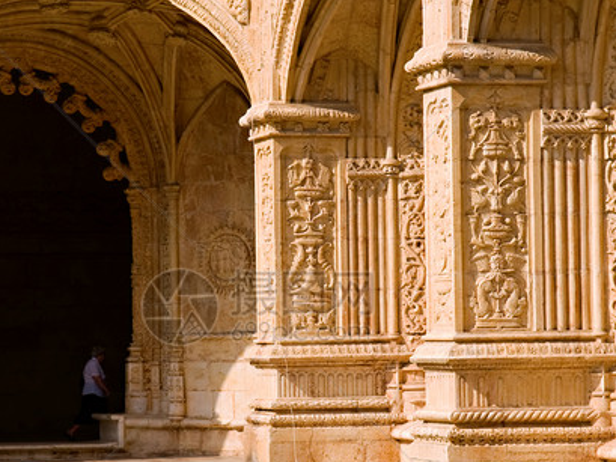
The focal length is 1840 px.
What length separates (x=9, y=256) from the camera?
21.5 metres

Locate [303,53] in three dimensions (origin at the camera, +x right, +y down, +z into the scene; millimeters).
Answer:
(-35, -1341, 13947)

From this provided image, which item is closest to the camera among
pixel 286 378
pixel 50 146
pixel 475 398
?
pixel 475 398

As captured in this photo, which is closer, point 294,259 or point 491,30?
point 491,30

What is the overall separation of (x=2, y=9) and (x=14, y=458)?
4.22 metres

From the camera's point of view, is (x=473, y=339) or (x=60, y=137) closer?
(x=473, y=339)

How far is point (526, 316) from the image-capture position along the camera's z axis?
11.3m

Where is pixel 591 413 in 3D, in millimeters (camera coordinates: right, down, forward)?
(1721, 1108, 11177)

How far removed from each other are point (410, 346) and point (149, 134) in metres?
4.73

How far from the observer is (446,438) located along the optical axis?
1105cm

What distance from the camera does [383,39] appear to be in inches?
546

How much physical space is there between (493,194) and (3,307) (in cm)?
1137

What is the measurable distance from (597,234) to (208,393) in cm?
672

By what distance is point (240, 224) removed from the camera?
17350mm

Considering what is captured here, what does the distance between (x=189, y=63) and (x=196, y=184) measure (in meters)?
1.15

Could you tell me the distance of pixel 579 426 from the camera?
440 inches

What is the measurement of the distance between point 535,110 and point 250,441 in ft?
14.0

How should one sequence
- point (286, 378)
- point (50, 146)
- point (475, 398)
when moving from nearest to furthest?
point (475, 398), point (286, 378), point (50, 146)

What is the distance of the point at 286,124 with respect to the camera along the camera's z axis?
549 inches

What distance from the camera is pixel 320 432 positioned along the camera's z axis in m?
13.9

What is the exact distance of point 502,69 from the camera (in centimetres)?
1123

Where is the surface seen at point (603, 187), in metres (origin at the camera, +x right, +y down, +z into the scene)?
(1.83, -0.27, 11.46)

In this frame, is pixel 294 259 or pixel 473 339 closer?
pixel 473 339
